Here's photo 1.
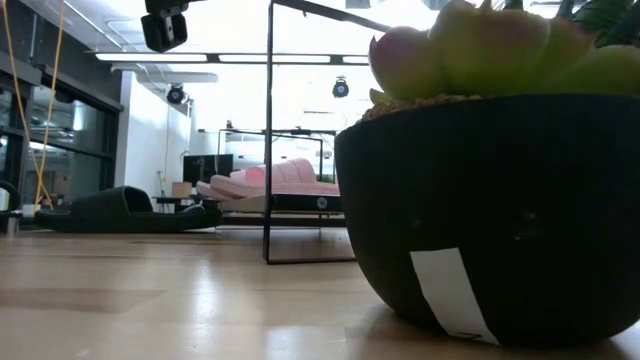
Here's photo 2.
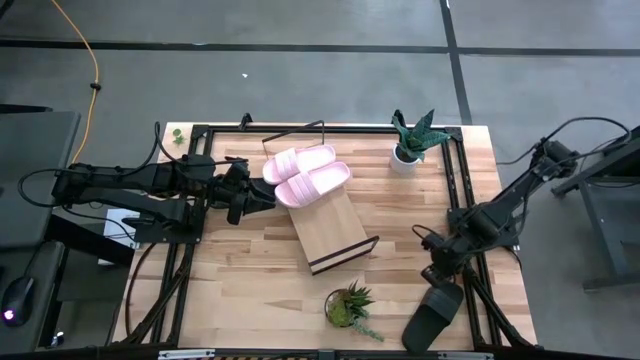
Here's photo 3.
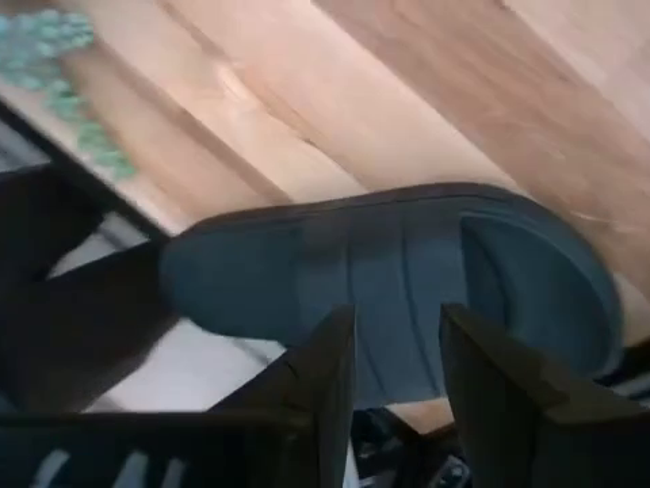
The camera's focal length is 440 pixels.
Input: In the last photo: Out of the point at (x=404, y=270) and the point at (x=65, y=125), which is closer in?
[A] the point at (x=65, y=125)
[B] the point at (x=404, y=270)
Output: [B]
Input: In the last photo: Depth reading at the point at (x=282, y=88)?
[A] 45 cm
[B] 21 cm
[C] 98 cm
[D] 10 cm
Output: [B]
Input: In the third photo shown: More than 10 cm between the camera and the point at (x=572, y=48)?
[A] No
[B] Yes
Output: [B]
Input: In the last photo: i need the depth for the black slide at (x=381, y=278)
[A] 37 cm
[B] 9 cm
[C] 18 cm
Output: [C]
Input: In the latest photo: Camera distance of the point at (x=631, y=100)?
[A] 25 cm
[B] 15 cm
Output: [B]
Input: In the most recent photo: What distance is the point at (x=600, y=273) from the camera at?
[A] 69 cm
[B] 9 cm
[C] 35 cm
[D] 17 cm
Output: [D]
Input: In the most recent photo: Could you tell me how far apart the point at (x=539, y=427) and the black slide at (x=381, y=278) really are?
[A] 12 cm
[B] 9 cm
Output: [A]
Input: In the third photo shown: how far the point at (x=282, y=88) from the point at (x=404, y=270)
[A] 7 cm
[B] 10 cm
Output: [B]
